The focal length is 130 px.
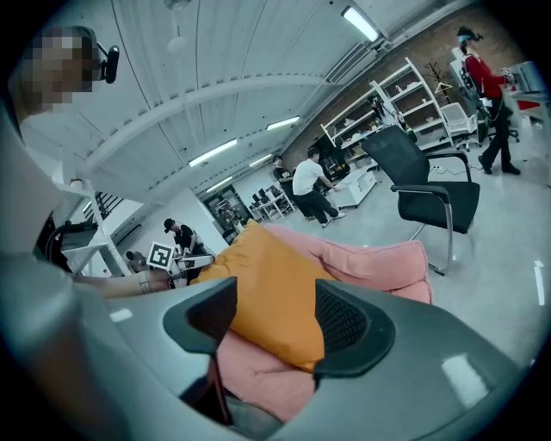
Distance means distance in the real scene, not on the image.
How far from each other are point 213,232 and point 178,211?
55.47 inches

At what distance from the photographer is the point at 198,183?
4411 millimetres

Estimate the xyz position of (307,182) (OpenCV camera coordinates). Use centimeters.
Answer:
(49.7, -51.6, 199.4)

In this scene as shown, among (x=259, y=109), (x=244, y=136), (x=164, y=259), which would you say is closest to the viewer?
(x=164, y=259)

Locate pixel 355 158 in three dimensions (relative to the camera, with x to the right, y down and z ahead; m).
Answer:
(2.431, -1.725, 3.491)

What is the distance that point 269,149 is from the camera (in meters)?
5.270

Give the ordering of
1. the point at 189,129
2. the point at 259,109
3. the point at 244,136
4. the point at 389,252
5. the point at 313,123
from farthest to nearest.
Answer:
1. the point at 313,123
2. the point at 244,136
3. the point at 259,109
4. the point at 189,129
5. the point at 389,252

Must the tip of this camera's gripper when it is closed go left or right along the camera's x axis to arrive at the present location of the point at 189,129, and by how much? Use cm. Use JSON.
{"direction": "left", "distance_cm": 164.5}

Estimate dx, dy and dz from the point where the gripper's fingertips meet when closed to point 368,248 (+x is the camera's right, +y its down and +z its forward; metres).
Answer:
(0.397, 0.090, 0.373)

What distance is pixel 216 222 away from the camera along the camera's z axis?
14.925ft

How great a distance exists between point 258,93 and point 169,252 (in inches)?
125.03

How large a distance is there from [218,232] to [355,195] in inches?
168.43

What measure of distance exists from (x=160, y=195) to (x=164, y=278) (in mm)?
4345

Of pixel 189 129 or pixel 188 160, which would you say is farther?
pixel 188 160

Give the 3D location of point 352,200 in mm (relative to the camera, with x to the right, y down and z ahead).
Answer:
(1296, -248, 2028)

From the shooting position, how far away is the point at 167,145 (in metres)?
1.906

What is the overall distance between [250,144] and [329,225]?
3.738 m

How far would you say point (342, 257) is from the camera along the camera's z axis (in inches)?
19.58

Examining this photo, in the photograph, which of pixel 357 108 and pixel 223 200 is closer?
pixel 357 108

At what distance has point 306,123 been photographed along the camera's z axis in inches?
167.95

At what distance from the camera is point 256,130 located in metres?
3.600

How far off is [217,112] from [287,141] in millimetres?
3834

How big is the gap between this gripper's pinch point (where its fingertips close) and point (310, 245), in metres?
0.504

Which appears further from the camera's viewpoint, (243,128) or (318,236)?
(243,128)

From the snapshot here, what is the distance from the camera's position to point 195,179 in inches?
157.77

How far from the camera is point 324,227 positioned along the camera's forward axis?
87.23 inches

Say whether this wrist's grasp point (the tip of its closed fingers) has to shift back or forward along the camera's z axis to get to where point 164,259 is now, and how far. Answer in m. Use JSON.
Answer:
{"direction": "forward", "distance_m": 0.168}
